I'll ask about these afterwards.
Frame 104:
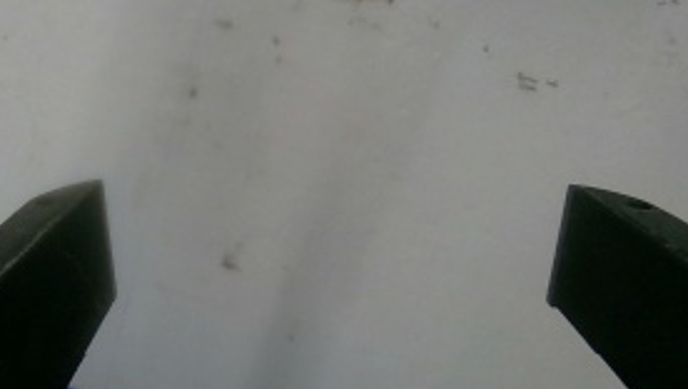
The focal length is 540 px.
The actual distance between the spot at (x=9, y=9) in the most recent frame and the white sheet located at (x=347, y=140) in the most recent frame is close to 6 inches.
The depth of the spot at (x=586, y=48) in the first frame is 9 inches.
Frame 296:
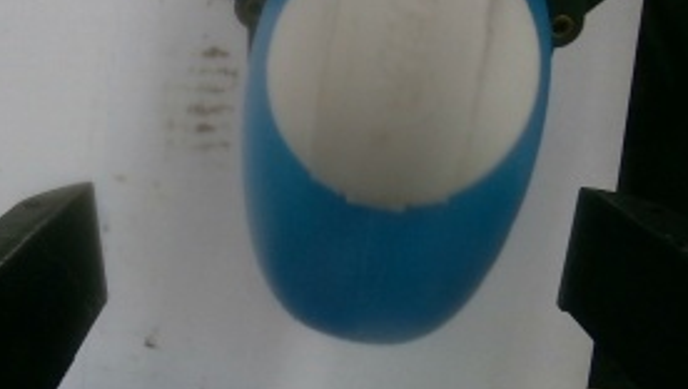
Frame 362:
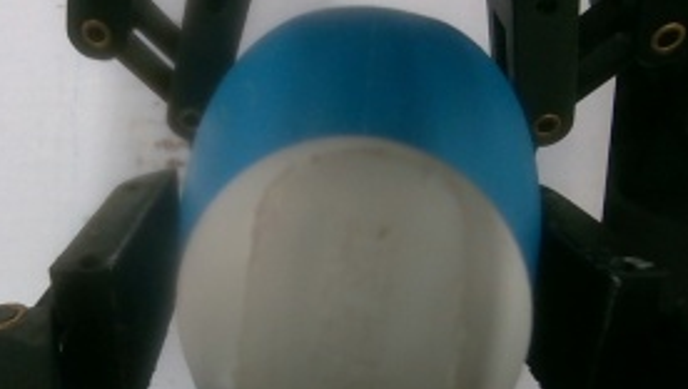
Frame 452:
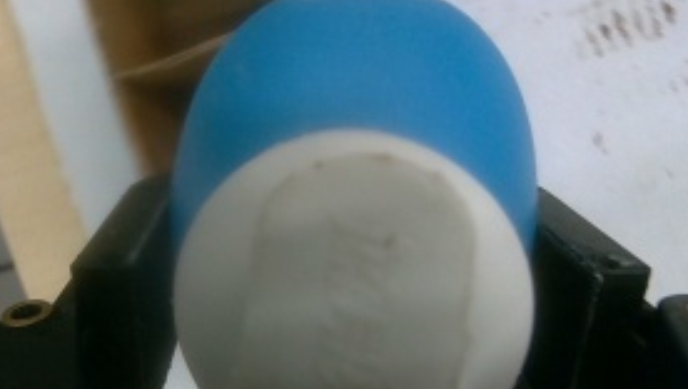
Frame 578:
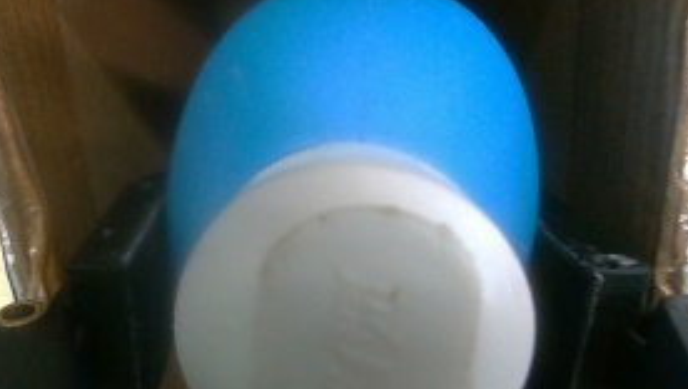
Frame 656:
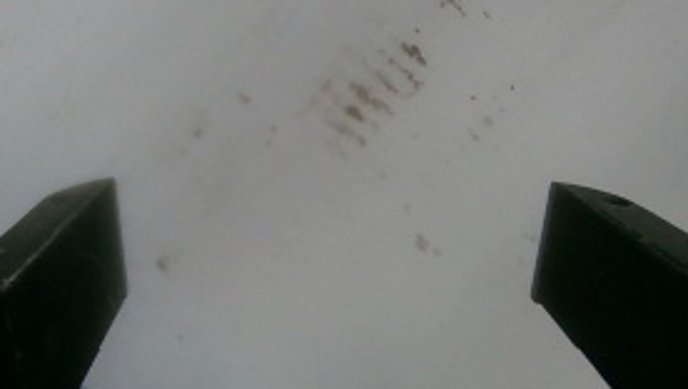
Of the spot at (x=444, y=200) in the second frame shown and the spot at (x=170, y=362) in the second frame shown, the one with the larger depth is the spot at (x=170, y=362) in the second frame shown.
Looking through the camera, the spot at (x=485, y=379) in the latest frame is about 12 inches away.
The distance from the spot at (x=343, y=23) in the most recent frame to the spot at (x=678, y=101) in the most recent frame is 7 inches.
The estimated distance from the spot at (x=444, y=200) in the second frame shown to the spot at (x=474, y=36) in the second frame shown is 1 inch.
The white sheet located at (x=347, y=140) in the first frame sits 9 inches from the camera.
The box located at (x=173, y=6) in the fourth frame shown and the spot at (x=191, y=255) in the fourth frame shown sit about 15 inches from each other.
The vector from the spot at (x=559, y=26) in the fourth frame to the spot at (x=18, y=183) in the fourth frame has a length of 18 inches.
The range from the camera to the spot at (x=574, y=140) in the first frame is 9 inches.
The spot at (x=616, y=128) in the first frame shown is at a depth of 9 inches.
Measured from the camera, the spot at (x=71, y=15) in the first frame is 9 inches away.
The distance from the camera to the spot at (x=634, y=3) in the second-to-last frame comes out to 4 inches.
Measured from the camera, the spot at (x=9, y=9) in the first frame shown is 9 inches away.
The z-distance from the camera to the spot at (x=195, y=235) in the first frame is 9 inches.
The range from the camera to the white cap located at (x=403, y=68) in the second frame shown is 3 inches.
